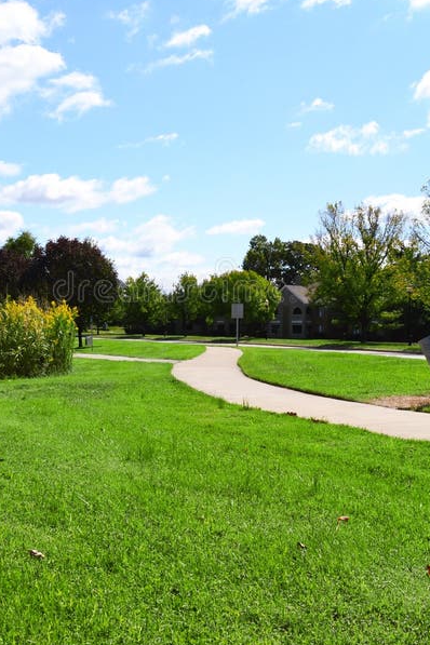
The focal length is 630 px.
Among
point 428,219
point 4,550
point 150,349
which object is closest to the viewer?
point 4,550

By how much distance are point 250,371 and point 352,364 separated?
4.45m

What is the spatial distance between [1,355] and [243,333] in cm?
4674

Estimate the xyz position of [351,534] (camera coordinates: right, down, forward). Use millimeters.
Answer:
(829, 1288, 4011)

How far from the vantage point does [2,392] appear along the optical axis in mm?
10662

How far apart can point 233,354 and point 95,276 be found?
40.2ft

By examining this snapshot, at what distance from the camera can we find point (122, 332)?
242ft

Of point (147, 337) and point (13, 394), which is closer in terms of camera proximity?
point (13, 394)

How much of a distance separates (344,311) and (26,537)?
1806 inches

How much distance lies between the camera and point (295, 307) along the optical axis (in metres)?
66.9

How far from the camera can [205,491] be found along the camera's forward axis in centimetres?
484

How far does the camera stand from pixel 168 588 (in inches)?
127

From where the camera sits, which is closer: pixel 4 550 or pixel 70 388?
pixel 4 550

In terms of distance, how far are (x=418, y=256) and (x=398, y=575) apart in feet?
154

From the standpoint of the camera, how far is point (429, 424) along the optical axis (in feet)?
27.5

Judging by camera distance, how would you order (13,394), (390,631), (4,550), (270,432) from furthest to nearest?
(13,394)
(270,432)
(4,550)
(390,631)

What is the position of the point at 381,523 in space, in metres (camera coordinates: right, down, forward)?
(1.08, 1.30, 4.27)

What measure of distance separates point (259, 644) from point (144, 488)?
2.22 m

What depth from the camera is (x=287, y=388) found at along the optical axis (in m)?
12.9

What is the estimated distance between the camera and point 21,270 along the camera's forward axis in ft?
129

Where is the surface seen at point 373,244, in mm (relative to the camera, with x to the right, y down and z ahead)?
(11918, -5915, 48194)

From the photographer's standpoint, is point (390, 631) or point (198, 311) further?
point (198, 311)

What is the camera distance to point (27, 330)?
47.3ft
